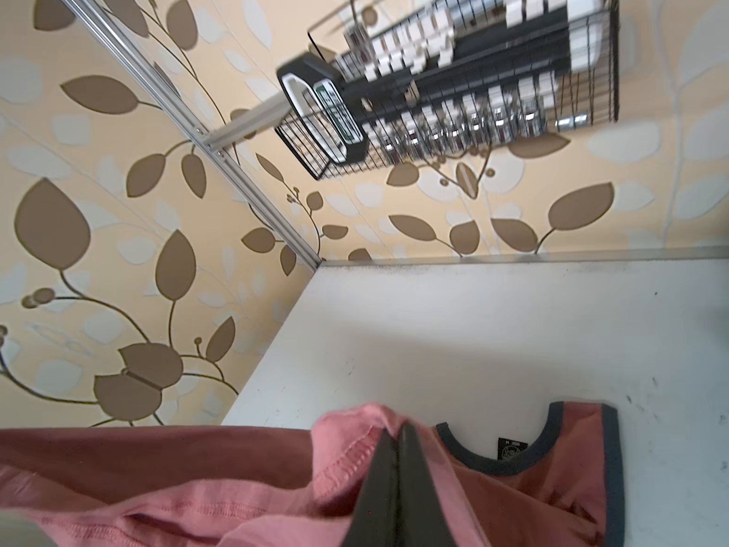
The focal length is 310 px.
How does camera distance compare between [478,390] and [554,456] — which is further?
[478,390]

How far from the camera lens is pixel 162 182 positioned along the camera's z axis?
0.77 meters

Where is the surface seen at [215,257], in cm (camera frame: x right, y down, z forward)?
(-38.4, -4.1, 85.7)

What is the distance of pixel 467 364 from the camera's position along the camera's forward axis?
528 mm

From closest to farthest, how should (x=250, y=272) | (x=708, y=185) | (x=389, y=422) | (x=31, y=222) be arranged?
(x=389, y=422)
(x=708, y=185)
(x=31, y=222)
(x=250, y=272)

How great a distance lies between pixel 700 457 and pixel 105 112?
3.580 feet

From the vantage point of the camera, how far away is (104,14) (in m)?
0.64

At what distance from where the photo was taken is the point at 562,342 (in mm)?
459

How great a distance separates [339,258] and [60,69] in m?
0.68

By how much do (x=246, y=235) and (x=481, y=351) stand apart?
693 millimetres

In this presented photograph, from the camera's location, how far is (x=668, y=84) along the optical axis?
33.1cm

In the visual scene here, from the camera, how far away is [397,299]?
73.0 cm

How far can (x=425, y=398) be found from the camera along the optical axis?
535 mm

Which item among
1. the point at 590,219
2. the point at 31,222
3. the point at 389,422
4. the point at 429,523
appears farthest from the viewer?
the point at 31,222

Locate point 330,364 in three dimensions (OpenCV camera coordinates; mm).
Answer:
(-72, 190, 718)

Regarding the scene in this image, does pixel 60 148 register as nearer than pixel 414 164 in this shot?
No

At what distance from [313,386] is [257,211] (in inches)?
19.46

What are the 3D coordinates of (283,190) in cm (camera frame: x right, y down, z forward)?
(-20.8, -20.4, 83.7)

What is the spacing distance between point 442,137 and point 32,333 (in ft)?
2.62

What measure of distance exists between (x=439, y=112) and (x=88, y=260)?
749mm

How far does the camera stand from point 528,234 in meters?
0.57

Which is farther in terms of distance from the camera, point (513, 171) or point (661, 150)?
point (513, 171)

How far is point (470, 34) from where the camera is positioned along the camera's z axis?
0.26 metres
